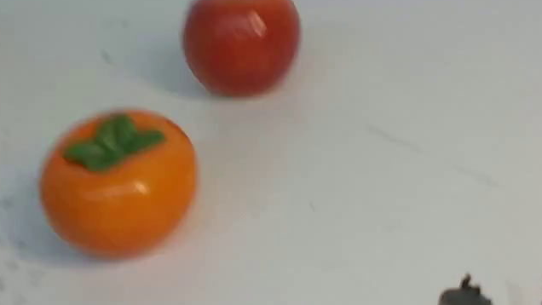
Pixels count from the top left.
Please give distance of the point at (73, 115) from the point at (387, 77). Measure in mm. 217 mm
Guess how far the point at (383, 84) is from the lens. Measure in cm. 51.9 cm
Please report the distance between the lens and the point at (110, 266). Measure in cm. 39.3 cm
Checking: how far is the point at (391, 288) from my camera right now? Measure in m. 0.359 m
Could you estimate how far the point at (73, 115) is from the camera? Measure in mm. 534 mm
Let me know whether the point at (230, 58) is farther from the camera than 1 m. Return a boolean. false
